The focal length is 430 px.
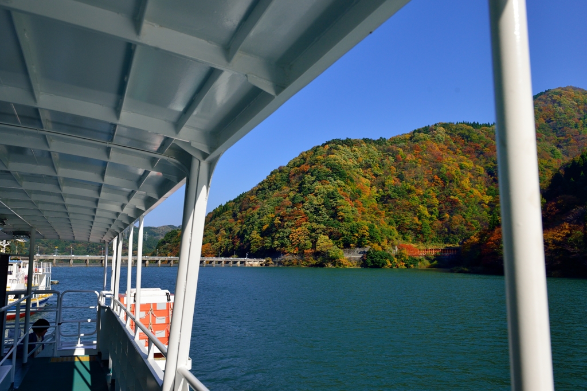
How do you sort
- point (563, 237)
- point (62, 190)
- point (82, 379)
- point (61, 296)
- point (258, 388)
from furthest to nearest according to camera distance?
point (563, 237) → point (258, 388) → point (61, 296) → point (82, 379) → point (62, 190)

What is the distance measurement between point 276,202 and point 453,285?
40858 mm

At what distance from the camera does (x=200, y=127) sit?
8.49 ft

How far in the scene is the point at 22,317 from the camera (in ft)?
46.6

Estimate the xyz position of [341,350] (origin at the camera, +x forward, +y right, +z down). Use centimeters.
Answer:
(1658, 186, 592)

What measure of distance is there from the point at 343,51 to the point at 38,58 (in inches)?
54.4

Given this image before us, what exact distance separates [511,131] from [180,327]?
245 cm

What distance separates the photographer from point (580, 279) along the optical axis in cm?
3425

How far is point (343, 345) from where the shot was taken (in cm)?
1725

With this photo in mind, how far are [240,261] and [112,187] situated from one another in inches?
2787

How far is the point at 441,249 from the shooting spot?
56.8m

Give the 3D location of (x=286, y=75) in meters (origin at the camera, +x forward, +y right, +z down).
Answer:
(1.79, -0.03, -0.49)

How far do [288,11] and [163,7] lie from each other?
0.45 meters

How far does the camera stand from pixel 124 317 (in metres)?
6.74

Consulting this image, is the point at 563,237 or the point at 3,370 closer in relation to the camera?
the point at 3,370

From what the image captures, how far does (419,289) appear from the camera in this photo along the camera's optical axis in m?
33.4

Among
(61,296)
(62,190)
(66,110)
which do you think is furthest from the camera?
(61,296)

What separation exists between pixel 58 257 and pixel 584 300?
189ft

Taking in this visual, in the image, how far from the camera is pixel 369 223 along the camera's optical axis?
208 feet

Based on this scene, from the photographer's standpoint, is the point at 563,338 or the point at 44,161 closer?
the point at 44,161

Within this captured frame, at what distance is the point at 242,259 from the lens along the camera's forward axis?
72.8m

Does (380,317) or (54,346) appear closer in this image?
(54,346)

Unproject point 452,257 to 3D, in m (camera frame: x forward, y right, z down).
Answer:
(53.03, 19.51, 7.63)
